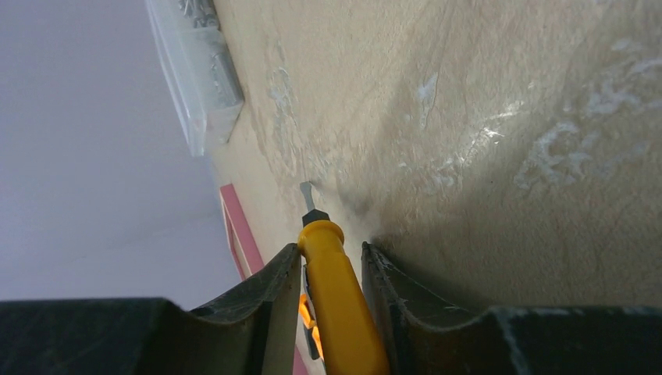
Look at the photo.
Depth reading at the spot at pixel column 236, row 75?
27.3 centimeters.
How much distance separates the camera from the yellow-handled screwdriver at column 339, row 297?
10.5 centimeters.
Which is farther from the spot the photo was taken from, the spot at pixel column 67, row 272 or the spot at pixel column 418, row 56?
The spot at pixel column 67, row 272.
Tell me the distance from the viewpoint to the spot at pixel column 455, row 294.
10.5 centimeters.
Depth to the spot at pixel column 583, row 235, please.
6.4 centimeters.
Give me the direct distance from the spot at pixel column 455, row 294 to the yellow-handled screwdriver at column 339, row 297.
3.6 centimeters.
